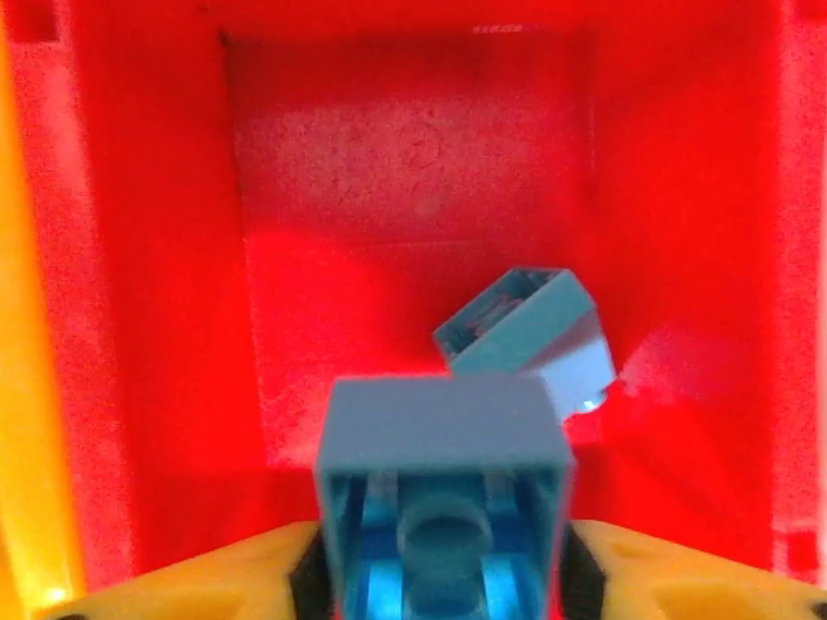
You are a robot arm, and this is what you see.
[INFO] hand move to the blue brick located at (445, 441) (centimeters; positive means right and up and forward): [-0.1, 2.6, -0.6]
